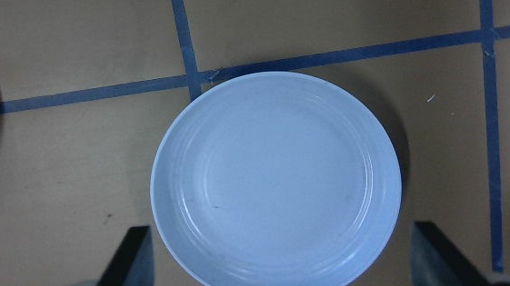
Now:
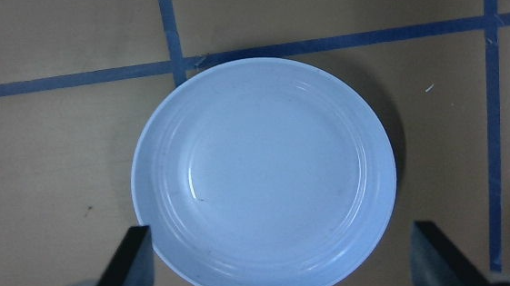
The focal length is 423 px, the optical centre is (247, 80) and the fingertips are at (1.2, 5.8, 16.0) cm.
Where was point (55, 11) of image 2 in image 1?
[77, 29]
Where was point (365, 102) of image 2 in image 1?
[371, 112]
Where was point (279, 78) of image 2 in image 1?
[289, 91]
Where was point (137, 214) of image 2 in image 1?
[156, 221]
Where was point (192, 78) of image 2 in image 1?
[206, 92]
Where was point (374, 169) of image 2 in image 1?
[380, 175]
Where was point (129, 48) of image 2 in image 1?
[147, 63]
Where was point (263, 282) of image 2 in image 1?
[276, 285]
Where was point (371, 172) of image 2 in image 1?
[377, 178]
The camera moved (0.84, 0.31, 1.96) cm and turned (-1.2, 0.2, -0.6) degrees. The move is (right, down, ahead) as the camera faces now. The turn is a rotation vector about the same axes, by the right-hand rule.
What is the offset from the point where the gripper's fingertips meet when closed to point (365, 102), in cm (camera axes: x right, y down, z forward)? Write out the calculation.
In image 1: (371, 112)
Lens distortion: small
With the camera's turn undone = (371, 112) rotated by (1.2, -0.2, 0.6) degrees = (369, 104)
Parallax in x = 369 − 365 = 4 px, too small to triangulate
Estimated depth ≈ 30.4 cm
Right of the camera = (x − centre x) × depth ÷ focal length = (365 − 247) × 30.4 ÷ 423 = 8.5 cm
Down from the camera = (y − centre y) × depth ÷ focal length = (102 − 80) × 30.4 ÷ 423 = 1.6 cm
From the fingertips = (right, down, depth) − fingertips = (8.5, 1.6, 30.4) − (1.2, 5.8, 16.0) = (7.3, -4.2, 14.4) cm
If I closed now, would that point be between the fingertips? no
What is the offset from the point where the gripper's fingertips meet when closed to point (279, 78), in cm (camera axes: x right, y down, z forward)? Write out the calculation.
In image 1: (289, 91)
Lens distortion: small
With the camera's turn undone = (289, 91) rotated by (1.2, -0.2, 0.6) degrees = (287, 83)
Parallax in x = 287 − 279 = 8 px, too small to triangulate
Estimated depth ≈ 31.9 cm
Right of the camera = (x − centre x) × depth ÷ focal length = (279 − 247) × 31.9 ÷ 423 = 2.4 cm
Down from the camera = (y − centre y) × depth ÷ focal length = (78 − 80) × 31.9 ÷ 423 = -0.2 cm
From the fingertips = (right, down, depth) − fingertips = (2.4, -0.2, 31.9) − (1.2, 5.8, 16.0) = (1.2, -6.0, 15.9) cm
If I closed now, would that point be between the fingertips? no
